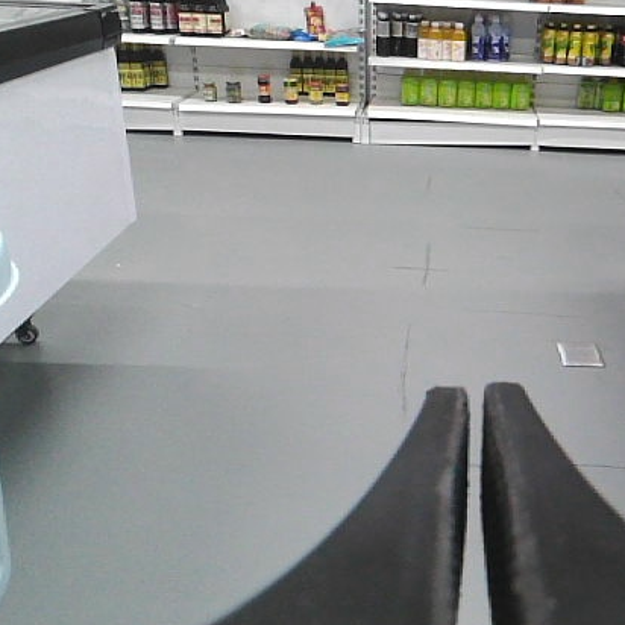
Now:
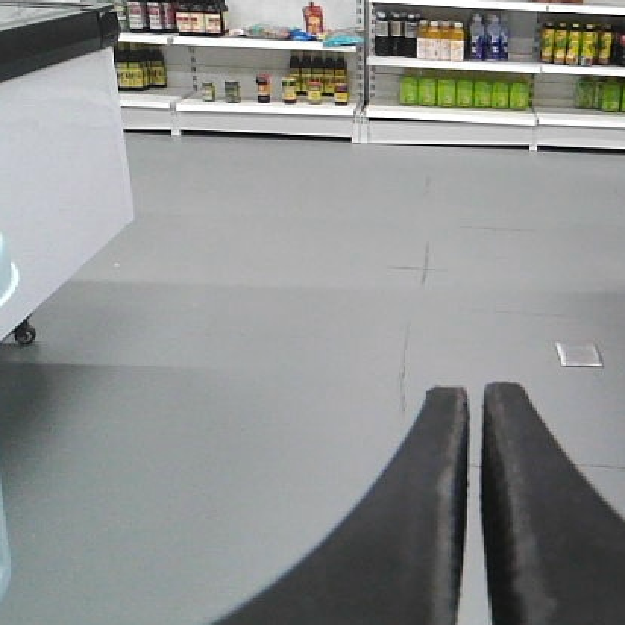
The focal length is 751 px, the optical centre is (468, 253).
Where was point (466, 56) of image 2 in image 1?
[467, 57]
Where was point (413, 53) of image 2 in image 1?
[414, 54]
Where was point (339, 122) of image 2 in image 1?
[340, 122]
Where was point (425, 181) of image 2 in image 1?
[426, 181]
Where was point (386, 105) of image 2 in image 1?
[387, 105]
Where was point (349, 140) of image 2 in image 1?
[350, 140]
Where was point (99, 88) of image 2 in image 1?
[101, 89]
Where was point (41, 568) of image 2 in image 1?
[43, 567]
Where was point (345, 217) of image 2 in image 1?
[346, 217]
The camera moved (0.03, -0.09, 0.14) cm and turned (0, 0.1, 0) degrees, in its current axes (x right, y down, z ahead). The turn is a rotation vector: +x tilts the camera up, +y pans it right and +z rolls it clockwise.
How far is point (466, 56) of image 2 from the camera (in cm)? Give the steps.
Same point in image 1: (467, 57)
Lens distortion: small
Without the rotation = (467, 57) rotated by (0, -0.1, 0) degrees = (466, 57)
Parallax in y = 57 − 56 = 1 px, too small to triangulate
Depth by eye ≈ 397.4 cm
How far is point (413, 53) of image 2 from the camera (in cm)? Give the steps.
Same point in image 1: (414, 54)
Lens distortion: small
Without the rotation = (414, 54) rotated by (0, -0.1, 0) degrees = (413, 54)
Parallax in y = 54 − 53 = 1 px, too small to triangulate
Depth by eye ≈ 397.8 cm
